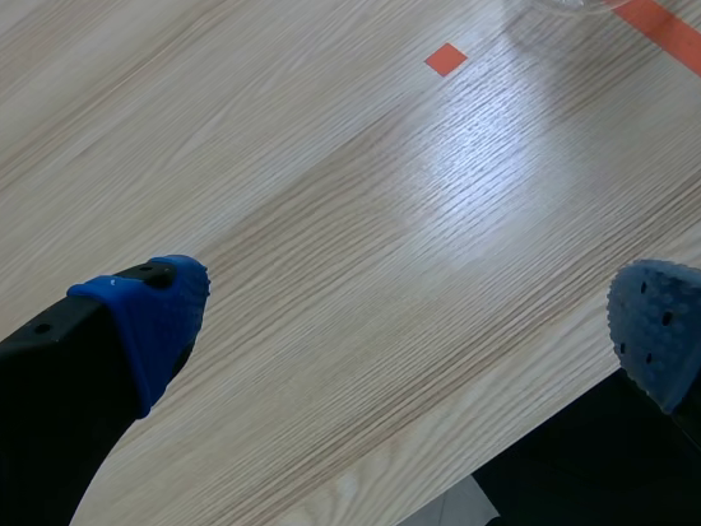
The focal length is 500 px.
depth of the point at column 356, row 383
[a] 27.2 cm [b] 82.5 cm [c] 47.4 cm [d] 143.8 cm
[a]
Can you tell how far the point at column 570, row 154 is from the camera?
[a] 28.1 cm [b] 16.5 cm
[a]
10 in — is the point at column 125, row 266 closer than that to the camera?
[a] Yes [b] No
[b]
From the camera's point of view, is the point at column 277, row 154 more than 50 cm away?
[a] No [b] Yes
[a]
